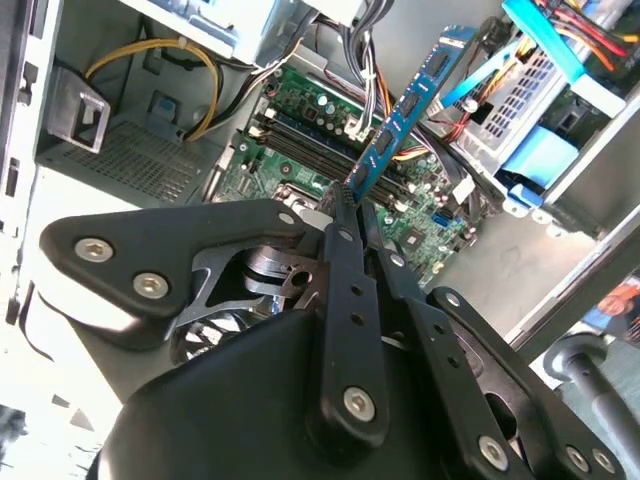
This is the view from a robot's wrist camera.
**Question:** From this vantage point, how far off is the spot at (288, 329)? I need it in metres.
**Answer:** About 0.084m.

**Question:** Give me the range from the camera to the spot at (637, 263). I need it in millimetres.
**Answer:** About 236mm.

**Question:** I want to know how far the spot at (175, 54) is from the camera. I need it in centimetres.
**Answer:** About 33.1cm.

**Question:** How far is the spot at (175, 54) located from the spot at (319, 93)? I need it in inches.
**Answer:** About 4.9in.

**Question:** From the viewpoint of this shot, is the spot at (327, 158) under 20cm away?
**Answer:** No.

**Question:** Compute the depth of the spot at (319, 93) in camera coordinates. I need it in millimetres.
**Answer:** About 336mm.

